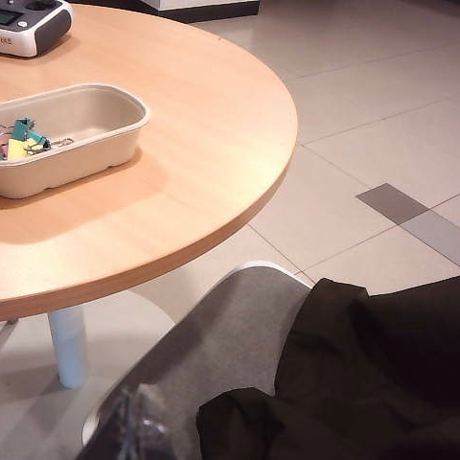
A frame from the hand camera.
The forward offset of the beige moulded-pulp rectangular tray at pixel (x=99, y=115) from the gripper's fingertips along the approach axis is 43 centimetres.
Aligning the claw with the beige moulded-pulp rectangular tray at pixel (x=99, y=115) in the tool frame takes 8 centimetres left and 7 centimetres down.
